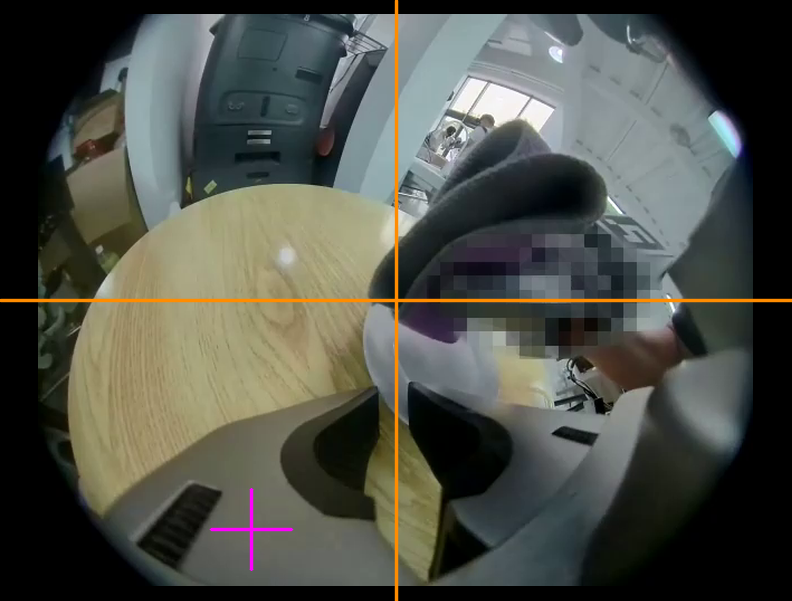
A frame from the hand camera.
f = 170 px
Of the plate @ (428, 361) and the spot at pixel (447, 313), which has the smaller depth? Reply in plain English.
Between the plate @ (428, 361) and the spot at pixel (447, 313), the one that comes first in depth is the spot at pixel (447, 313).
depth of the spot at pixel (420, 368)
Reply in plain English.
The camera is separated from the spot at pixel (420, 368) by 11.7 cm.
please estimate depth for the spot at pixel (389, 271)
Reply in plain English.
Along the camera's viewing axis, the spot at pixel (389, 271) is 10.1 cm out.
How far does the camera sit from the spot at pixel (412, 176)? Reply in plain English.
Relative to the camera, the spot at pixel (412, 176) sits at a depth of 64.9 cm.
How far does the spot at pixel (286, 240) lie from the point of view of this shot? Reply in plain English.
The spot at pixel (286, 240) sits 15.3 cm from the camera.
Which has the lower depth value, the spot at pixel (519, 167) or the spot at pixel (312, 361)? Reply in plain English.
Comparing the spot at pixel (519, 167) with the spot at pixel (312, 361), the nearer to the camera is the spot at pixel (519, 167).
